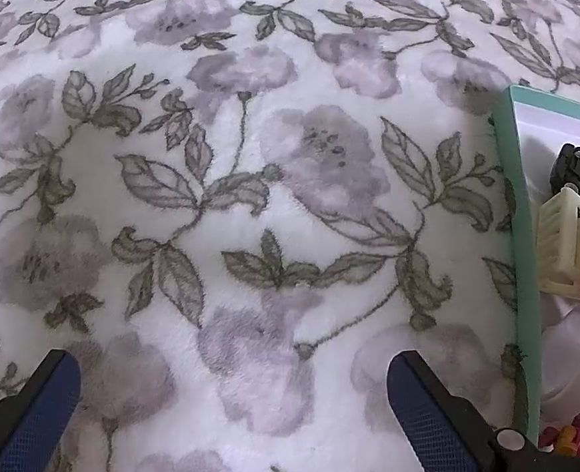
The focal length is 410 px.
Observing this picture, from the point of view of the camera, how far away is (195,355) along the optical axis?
18.1cm

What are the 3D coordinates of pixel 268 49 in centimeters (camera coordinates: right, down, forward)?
(-1.1, -12.3, 25.1)

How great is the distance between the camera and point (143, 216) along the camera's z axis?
0.672ft

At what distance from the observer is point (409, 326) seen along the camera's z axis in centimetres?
19.0

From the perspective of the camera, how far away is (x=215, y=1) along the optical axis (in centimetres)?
26.2

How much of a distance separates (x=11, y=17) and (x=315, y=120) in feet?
1.00

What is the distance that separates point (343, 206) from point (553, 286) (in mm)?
122

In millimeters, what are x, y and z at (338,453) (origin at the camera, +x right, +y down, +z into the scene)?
(25, 98, 167)

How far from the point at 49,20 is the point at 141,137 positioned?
0.578 ft

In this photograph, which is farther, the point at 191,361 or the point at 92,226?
the point at 92,226

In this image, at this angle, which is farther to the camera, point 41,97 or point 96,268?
point 41,97

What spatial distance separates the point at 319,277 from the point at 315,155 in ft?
0.22

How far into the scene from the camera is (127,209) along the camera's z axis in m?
0.21

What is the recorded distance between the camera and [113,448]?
0.16 meters

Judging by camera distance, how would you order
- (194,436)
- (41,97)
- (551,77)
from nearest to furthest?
(194,436)
(41,97)
(551,77)

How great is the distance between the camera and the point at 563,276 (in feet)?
0.56

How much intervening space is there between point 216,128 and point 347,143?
0.07 m

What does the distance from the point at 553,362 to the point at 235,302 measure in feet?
0.56

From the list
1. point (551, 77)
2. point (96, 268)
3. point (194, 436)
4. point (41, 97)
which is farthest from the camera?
point (551, 77)

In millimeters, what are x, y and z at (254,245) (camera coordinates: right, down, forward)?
(-18, 5, 202)

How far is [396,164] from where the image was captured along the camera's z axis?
0.22m

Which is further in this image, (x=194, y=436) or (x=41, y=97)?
(x=41, y=97)

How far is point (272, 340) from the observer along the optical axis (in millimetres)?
185
